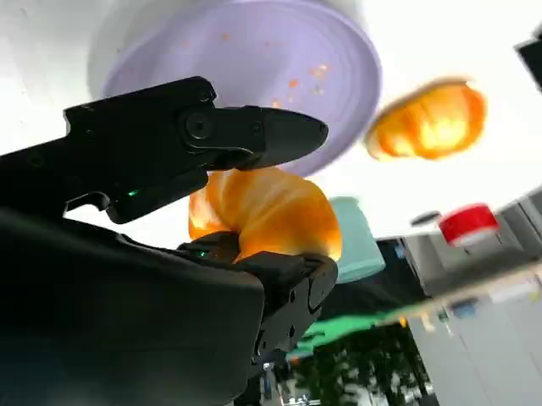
<question>Straight-line distance, the surface at [291, 103] to the surface at [240, 206]?
A: 0.30 m B: 0.14 m</question>
<answer>B</answer>
<question>Depth to the bread located at [267, 212], please.
A: 0.06 m B: 0.30 m C: 0.14 m</question>
<answer>C</answer>
<question>Need depth of the surface at [249, 222] from the camera.
A: 0.14 m B: 0.54 m C: 0.07 m D: 0.27 m</question>
<answer>A</answer>
<question>distance camera the surface at [291, 103]
A: 0.26 m B: 0.14 m</question>
<answer>A</answer>
<question>I need to know: is the surface at [240, 206] nearer the camera than the surface at [528, 81] is?
A: Yes B: No</question>
<answer>A</answer>
<question>Give me the direct distance from the surface at [249, 222] to the bread located at [267, 212]. A rough figure will do.</question>
<answer>0.01 m</answer>
